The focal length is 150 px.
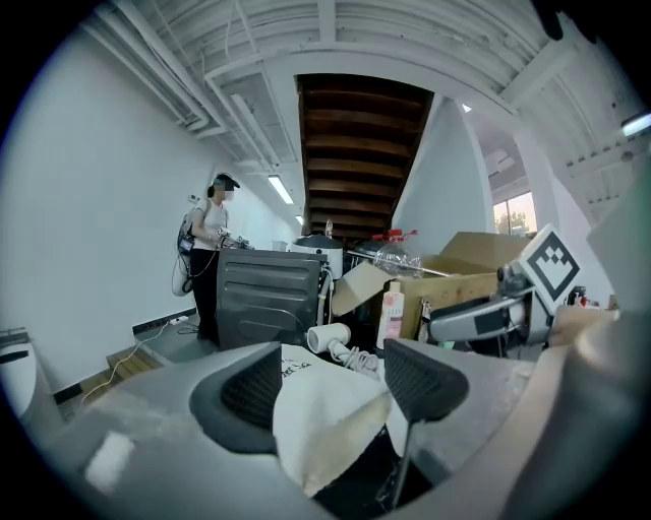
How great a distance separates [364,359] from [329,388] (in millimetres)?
156

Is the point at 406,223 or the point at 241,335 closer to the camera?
the point at 241,335

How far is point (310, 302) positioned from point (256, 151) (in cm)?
229.7

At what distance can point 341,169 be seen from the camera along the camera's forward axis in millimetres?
1599

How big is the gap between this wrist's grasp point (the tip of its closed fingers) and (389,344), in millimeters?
38

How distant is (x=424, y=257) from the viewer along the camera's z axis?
1025 millimetres

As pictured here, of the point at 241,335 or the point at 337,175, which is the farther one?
the point at 337,175

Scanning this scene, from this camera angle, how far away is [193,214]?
96.6cm

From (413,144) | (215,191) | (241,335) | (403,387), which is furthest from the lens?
(413,144)

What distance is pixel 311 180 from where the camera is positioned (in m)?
1.832

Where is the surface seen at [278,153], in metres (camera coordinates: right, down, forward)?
(-0.836, -1.789, 2.126)

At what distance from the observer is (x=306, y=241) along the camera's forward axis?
1.371 metres

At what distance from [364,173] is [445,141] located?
90.7 cm

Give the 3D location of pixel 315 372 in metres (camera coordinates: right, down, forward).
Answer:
(-0.022, 0.180, 0.220)

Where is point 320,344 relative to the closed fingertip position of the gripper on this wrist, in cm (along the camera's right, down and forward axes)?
(-3.0, 16.1, 26.2)

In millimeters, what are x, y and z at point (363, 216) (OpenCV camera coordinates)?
(516, -701, 2235)

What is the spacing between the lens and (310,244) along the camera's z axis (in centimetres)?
136.2

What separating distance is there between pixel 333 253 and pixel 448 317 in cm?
126.2

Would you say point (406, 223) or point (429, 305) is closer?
point (429, 305)

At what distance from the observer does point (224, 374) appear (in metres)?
0.045

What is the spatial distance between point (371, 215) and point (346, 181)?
66.6cm

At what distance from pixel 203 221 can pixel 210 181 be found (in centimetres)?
125.6

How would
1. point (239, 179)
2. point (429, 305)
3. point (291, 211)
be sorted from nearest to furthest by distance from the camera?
point (429, 305) → point (239, 179) → point (291, 211)

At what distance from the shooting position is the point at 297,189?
337.4 cm

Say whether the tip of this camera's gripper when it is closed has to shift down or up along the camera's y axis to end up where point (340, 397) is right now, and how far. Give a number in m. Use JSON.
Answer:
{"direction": "down", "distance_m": 0.119}

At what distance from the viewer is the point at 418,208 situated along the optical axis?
5.193ft

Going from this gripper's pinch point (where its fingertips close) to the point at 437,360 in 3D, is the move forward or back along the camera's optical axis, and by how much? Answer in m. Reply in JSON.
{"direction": "back", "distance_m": 0.060}
